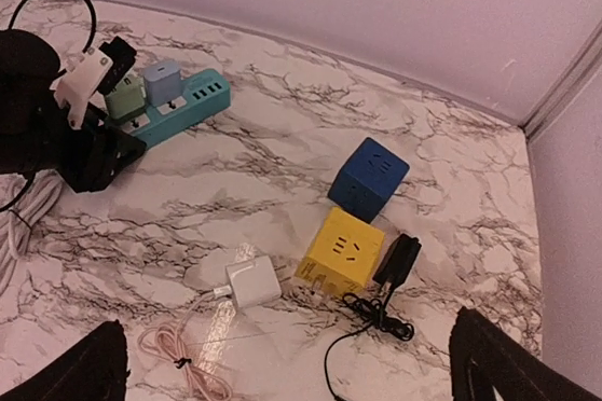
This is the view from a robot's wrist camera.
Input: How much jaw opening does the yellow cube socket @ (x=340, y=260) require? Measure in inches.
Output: about 2.3 inches
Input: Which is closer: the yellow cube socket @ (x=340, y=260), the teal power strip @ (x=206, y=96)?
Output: the yellow cube socket
